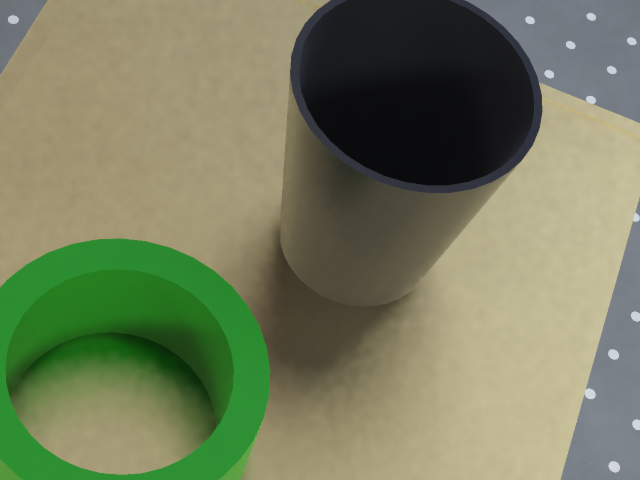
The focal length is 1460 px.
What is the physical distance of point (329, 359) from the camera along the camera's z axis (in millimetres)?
561

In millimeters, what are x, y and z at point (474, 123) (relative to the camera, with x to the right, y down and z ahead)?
(58, -44, 552)

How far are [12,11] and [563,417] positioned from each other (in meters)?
0.894

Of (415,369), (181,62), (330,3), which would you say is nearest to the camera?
(330,3)

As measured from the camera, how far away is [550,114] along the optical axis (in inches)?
25.36

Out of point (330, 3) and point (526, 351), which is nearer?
point (330, 3)

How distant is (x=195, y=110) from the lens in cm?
61.0

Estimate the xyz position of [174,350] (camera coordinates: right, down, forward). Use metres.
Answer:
(-0.055, 0.041, 0.549)

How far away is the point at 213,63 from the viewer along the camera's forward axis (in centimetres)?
62.4

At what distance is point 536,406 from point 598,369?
70.3 centimetres

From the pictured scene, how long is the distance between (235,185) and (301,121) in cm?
10.8

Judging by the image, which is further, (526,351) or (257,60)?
(257,60)

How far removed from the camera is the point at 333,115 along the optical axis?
0.568m

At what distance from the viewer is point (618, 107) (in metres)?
1.407

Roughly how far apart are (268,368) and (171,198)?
0.368 ft

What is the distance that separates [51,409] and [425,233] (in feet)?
0.489

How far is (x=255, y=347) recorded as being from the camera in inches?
19.83

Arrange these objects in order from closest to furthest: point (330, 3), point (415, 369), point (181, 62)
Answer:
point (330, 3) → point (415, 369) → point (181, 62)

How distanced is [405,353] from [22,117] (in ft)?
0.594

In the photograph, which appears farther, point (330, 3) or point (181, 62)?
point (181, 62)

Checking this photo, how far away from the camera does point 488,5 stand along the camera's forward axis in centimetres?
144.4

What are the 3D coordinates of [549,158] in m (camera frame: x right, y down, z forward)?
(0.099, -0.035, 0.631)

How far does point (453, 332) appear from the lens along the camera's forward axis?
1.895 feet
